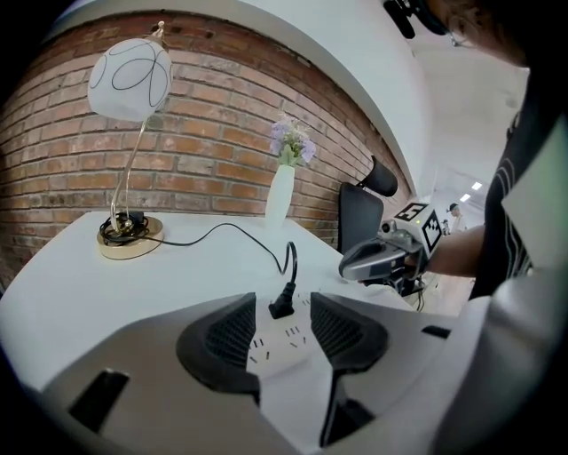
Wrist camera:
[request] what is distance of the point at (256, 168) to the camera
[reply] 462 mm
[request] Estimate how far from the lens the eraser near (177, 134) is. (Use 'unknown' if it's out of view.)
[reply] unknown
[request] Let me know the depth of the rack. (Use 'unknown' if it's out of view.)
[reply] unknown
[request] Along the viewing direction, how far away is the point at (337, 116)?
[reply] 530 mm
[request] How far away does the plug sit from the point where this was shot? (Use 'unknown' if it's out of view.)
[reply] 137 mm
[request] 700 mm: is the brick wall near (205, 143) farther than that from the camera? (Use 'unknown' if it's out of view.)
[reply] no
